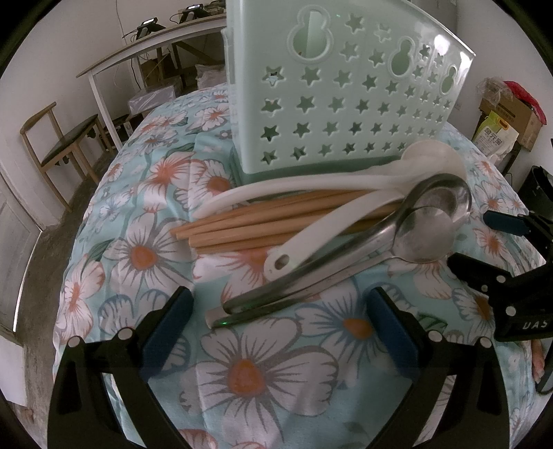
Of the pair point column 413, row 81 and point column 148, row 360, the one farther out is point column 413, row 81.
Of the pair point column 121, row 99 and point column 176, row 113, the one farther out is point column 121, row 99.
Of the pair point column 263, row 145 and point column 151, row 222, the one farther out is point column 151, row 222.
The 3D distance between point column 148, row 360 and point column 413, row 81 comes to 20.5 cm.
The distance between the lens and point column 407, row 261 is 11.1 cm.
